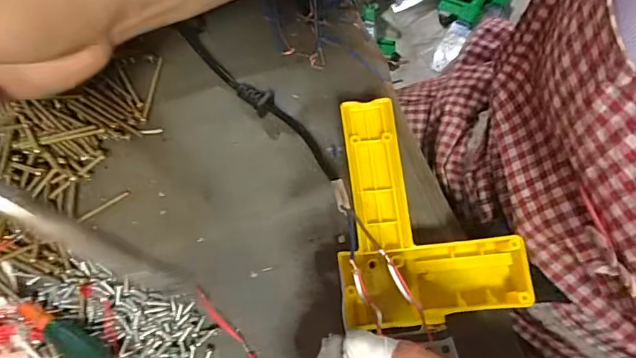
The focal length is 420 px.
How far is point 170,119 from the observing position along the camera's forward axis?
0.33 metres

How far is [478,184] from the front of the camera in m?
0.35

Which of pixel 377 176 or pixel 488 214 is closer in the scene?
pixel 377 176

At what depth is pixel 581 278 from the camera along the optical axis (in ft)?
0.88

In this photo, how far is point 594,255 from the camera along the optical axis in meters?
0.25

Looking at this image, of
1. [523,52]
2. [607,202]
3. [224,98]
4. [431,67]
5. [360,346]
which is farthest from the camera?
[431,67]

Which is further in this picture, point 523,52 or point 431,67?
point 431,67

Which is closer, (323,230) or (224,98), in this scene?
(323,230)

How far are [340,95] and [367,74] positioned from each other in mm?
30

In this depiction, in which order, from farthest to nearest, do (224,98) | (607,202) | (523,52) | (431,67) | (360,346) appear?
(431,67) → (224,98) → (523,52) → (607,202) → (360,346)

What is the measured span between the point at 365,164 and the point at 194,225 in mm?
127

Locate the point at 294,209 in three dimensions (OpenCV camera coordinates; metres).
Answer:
(-0.017, 0.021, 0.301)

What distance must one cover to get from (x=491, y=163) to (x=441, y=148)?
0.05 m

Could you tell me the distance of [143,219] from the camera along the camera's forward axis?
0.30m

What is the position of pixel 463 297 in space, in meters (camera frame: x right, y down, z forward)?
(0.096, 0.079, 0.281)

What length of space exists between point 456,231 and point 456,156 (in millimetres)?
104

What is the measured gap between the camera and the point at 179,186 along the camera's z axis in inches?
12.16

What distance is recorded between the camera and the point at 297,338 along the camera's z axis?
0.896 feet

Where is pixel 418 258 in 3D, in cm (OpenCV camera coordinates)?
(6.6, 5.2, 27.8)

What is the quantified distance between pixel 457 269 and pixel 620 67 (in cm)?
15.6

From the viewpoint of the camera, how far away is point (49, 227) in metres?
0.15

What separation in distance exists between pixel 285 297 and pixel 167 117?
0.16m

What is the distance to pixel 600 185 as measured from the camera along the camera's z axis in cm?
20.2
